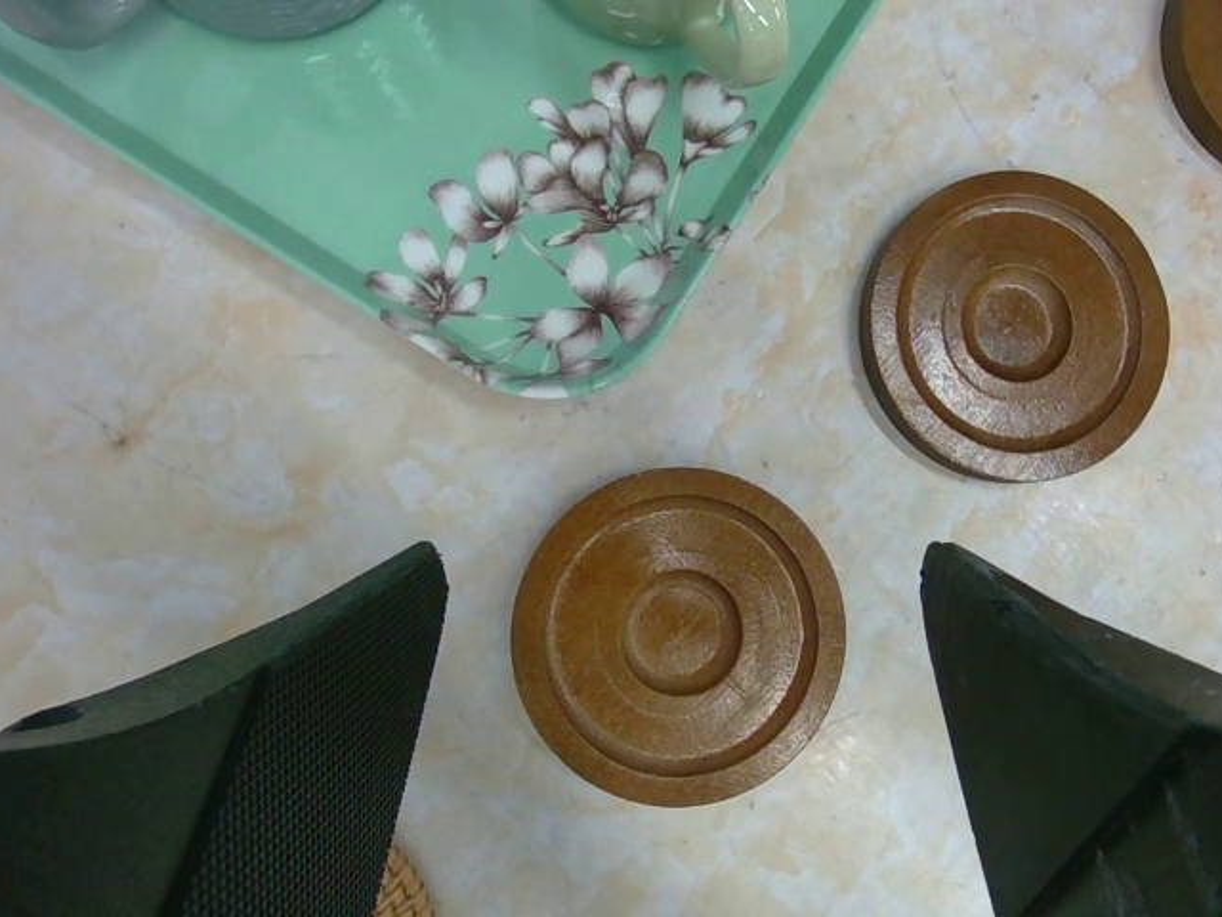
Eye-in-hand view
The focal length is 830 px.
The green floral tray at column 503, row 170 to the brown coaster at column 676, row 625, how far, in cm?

16.4 cm

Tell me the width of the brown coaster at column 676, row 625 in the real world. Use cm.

10.8 cm

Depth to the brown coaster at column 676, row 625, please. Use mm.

273 mm

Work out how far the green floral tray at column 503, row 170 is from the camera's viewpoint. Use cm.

27.9 cm

